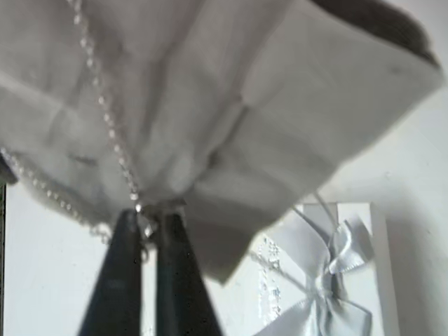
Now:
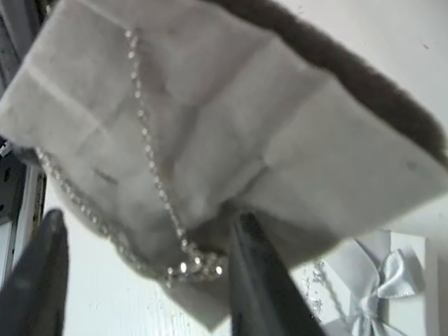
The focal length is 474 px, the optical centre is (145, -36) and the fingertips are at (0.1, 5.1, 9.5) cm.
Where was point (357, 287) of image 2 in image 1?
[310, 268]
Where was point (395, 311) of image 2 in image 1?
[348, 284]
